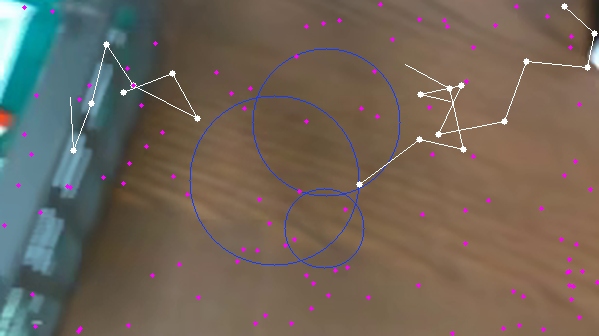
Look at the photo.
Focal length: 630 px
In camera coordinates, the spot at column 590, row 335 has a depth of 0.484 m.
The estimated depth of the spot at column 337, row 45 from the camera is 0.527 m.
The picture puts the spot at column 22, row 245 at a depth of 0.185 m.
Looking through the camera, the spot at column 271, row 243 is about 0.473 m away.
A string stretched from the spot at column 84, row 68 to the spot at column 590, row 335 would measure 0.436 m.
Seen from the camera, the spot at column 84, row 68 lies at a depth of 0.201 m.
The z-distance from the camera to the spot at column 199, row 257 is 0.462 m.
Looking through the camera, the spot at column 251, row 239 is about 0.471 m away.
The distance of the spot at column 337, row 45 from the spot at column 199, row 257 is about 0.207 m.
